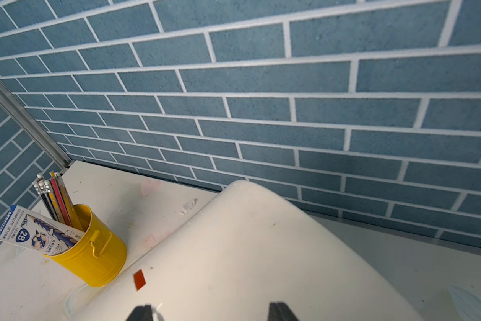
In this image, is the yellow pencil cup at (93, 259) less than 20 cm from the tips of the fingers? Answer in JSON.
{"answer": false}
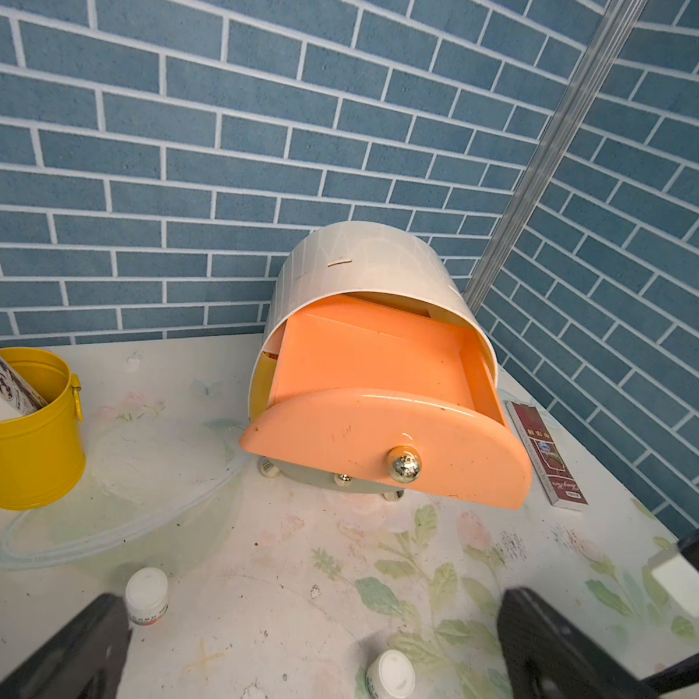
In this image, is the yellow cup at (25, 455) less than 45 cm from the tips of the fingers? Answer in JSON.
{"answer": true}
